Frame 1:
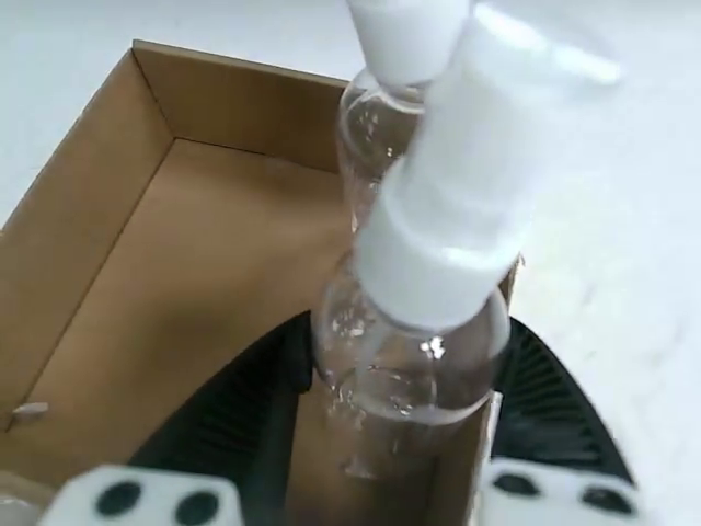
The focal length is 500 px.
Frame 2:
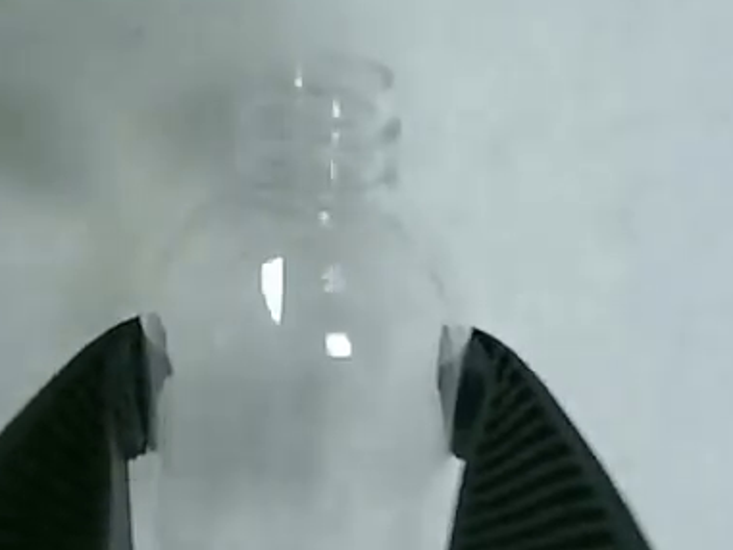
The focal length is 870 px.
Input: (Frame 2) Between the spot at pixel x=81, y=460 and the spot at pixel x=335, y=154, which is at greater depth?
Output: the spot at pixel x=335, y=154
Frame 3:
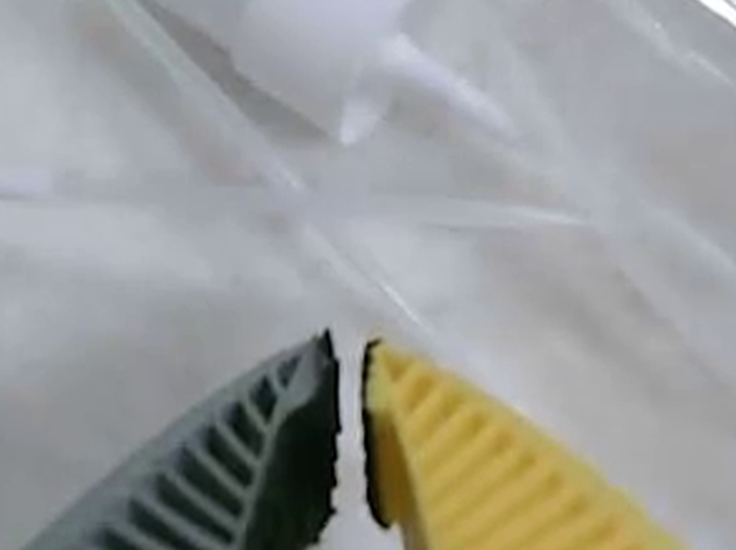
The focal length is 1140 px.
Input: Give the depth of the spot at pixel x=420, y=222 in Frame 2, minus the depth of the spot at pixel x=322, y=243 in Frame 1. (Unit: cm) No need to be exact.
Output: -6 centimetres
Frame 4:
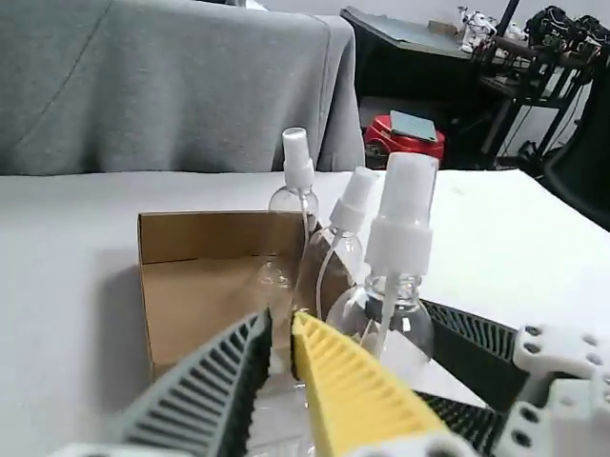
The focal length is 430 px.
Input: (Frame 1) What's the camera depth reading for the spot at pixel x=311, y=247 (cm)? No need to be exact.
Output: about 20 centimetres
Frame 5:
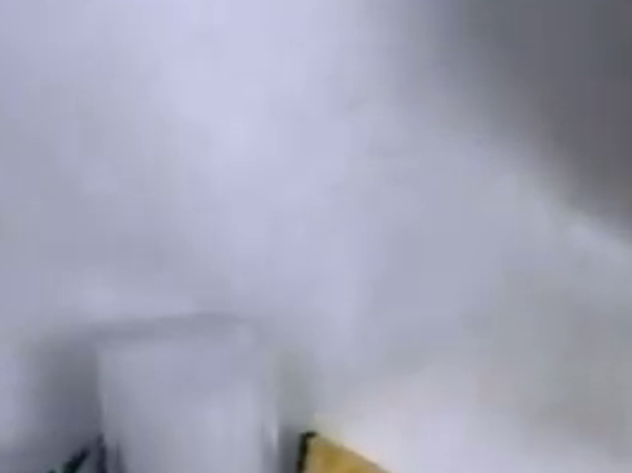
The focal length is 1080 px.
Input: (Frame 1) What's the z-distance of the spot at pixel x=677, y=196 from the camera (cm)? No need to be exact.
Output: about 22 centimetres
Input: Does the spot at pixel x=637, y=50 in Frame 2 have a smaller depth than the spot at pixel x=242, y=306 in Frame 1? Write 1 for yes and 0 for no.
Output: 1
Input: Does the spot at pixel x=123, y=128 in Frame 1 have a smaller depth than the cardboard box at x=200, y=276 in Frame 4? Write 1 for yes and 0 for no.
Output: 1
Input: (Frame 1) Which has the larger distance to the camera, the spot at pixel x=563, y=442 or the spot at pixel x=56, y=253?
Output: the spot at pixel x=56, y=253
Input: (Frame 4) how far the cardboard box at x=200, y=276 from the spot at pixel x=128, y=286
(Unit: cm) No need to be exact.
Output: about 5 centimetres
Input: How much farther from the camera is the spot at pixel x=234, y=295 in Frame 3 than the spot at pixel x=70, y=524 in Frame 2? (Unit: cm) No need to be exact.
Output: 7 centimetres
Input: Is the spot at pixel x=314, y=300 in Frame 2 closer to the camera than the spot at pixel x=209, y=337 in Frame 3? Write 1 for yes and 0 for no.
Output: 1
